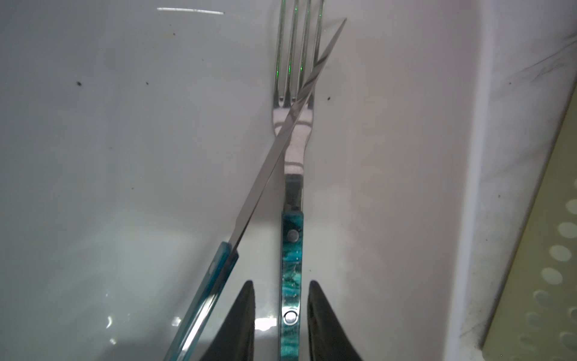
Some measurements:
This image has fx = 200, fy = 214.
Suppose the fork at [291, 254] leans over sideways onto the on-edge utensil at [185, 341]. Which side of the fork at [291, 254] should be propped, right or left, camera's view? -> left
In a 1x2 grid whose cells are indexed by increasing x, which cell contains the on-edge utensil at [185, 341], column 1 or column 0? -> column 0
